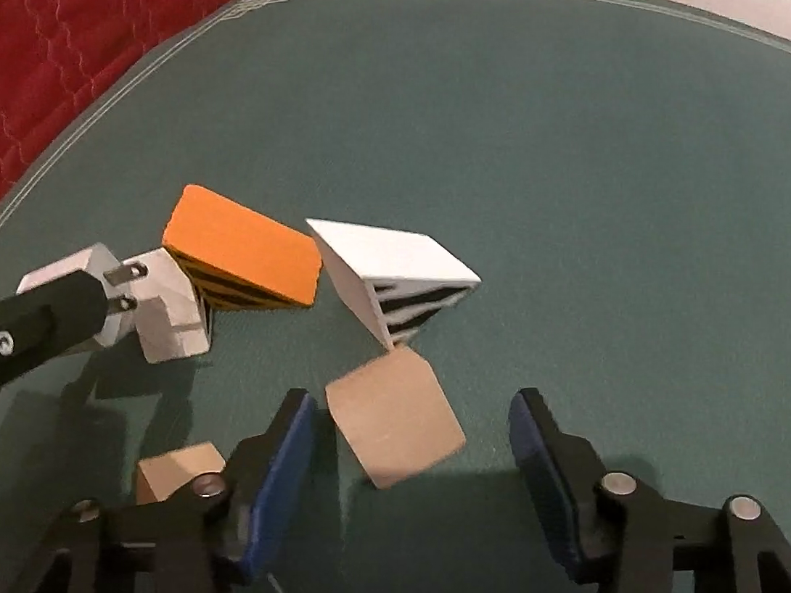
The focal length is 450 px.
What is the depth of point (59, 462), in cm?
12.2
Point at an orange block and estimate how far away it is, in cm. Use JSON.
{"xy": [242, 259], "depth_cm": 14.5}
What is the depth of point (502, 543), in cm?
10.2
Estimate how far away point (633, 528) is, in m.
0.061
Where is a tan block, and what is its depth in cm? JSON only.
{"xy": [392, 410], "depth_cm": 11.3}
